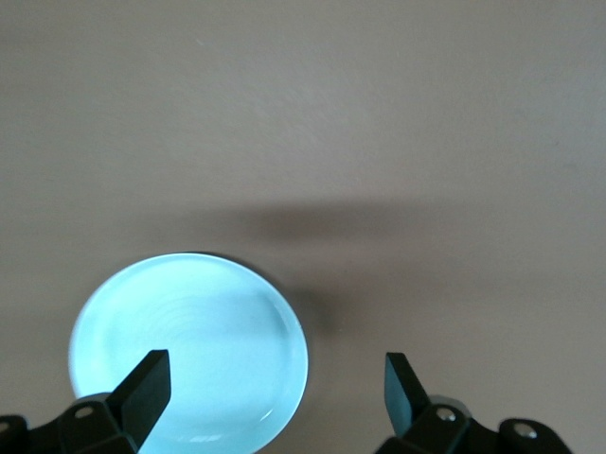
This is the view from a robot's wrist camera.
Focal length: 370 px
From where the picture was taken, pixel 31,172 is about 27.8 cm away.
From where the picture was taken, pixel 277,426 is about 30.7 cm away.
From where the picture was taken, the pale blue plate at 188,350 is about 30.3 cm away.
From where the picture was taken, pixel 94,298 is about 29.2 cm away.
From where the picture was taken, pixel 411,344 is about 31.2 cm away.
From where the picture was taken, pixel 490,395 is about 32.2 cm away.
